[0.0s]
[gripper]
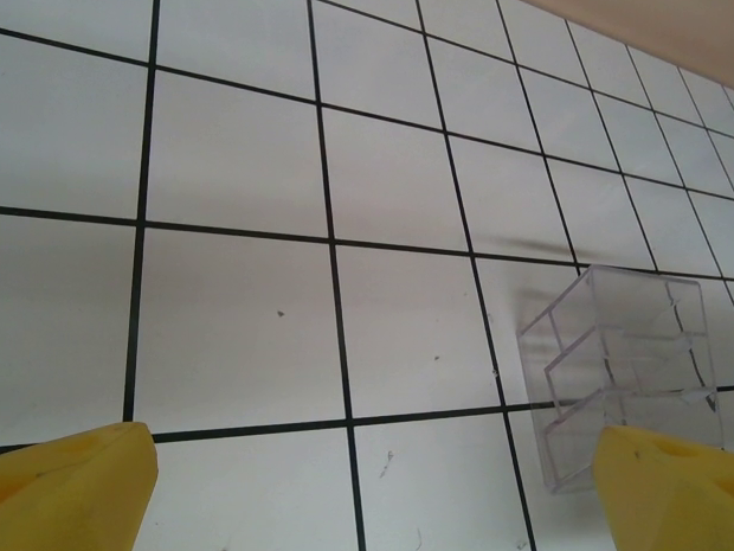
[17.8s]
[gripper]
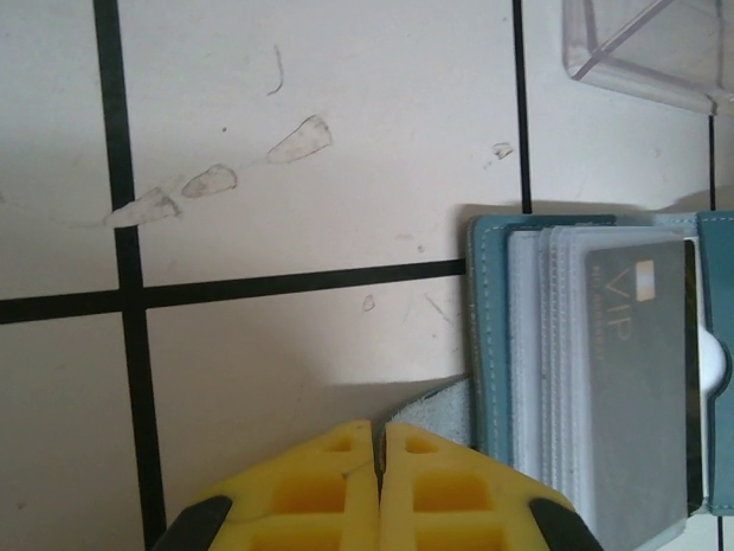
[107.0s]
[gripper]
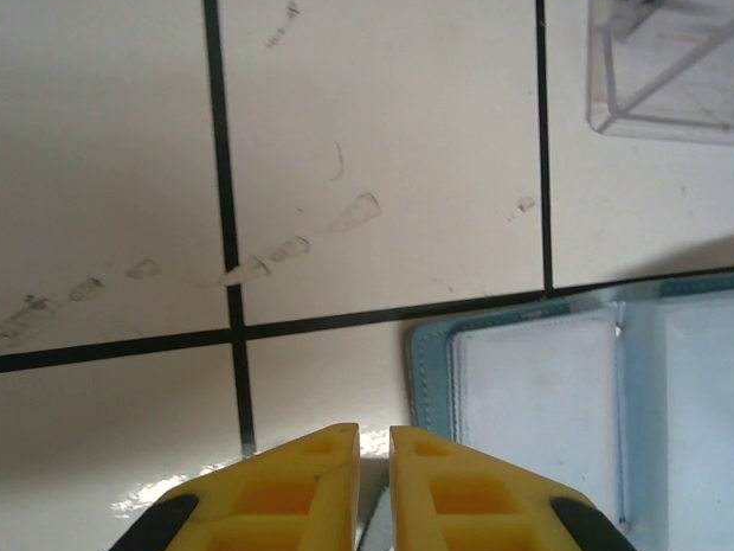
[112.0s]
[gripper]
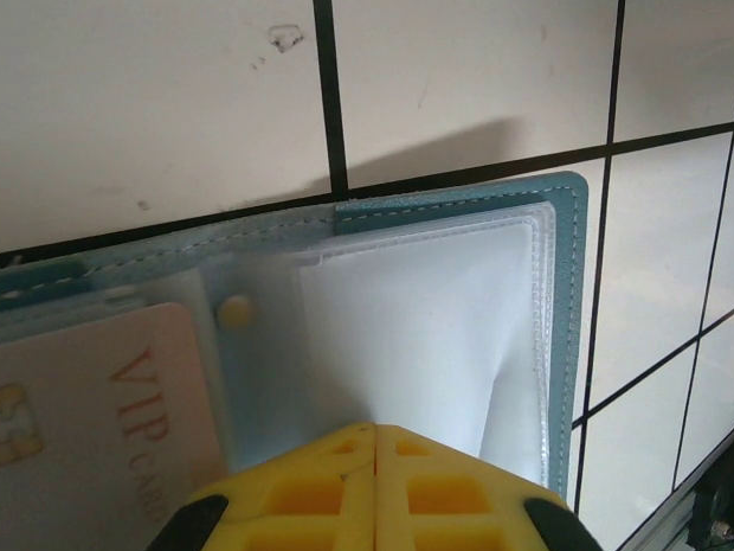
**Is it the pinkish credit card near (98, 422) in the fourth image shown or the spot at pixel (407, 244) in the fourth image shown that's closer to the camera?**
The pinkish credit card near (98, 422) in the fourth image shown

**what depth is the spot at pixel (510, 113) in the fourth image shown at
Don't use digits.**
Five inches

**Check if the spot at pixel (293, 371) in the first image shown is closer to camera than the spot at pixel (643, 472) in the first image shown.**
No

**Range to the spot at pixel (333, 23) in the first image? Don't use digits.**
Thirteen inches

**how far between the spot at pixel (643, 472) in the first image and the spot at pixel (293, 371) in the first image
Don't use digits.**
Seven inches

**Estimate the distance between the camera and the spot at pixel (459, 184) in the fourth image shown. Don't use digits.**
Four inches

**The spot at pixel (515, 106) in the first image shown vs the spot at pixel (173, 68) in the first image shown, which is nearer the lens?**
The spot at pixel (173, 68) in the first image shown

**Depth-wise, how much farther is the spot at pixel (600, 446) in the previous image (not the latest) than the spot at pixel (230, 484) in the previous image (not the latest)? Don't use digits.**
Three inches

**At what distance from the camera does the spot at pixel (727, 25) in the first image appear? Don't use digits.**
Twenty-three inches

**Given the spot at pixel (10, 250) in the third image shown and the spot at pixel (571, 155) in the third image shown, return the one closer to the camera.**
The spot at pixel (10, 250) in the third image shown

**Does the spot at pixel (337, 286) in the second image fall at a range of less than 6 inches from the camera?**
Yes

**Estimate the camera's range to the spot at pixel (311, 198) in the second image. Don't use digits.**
Four inches

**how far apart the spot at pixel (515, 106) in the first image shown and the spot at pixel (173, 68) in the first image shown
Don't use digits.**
Eleven inches

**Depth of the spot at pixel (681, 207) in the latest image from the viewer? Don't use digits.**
Seven inches

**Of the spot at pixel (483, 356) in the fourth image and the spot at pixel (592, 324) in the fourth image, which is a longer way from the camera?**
The spot at pixel (592, 324) in the fourth image

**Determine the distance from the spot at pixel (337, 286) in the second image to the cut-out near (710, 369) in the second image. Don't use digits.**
Five inches

